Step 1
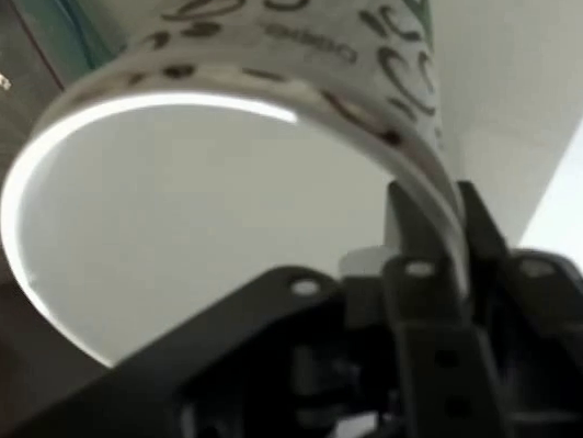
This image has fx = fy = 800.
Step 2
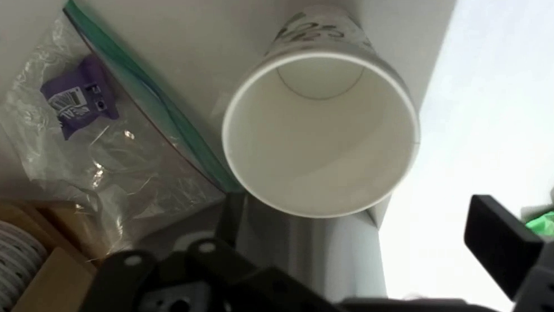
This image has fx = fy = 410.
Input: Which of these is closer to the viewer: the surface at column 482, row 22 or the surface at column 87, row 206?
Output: surface at column 482, row 22
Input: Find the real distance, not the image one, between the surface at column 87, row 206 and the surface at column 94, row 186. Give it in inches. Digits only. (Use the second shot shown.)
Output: 1.2
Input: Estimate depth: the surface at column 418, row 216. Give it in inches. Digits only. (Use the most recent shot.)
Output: 14.8
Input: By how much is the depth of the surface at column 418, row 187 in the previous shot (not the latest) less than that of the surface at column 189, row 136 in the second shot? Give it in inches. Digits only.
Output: 7.8
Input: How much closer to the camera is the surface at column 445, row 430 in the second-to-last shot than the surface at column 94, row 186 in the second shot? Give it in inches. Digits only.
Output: 11.0
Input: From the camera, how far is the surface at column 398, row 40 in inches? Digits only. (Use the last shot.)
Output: 11.1
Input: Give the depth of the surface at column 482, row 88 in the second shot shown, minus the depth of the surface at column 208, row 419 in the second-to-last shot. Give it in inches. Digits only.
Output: 7.7
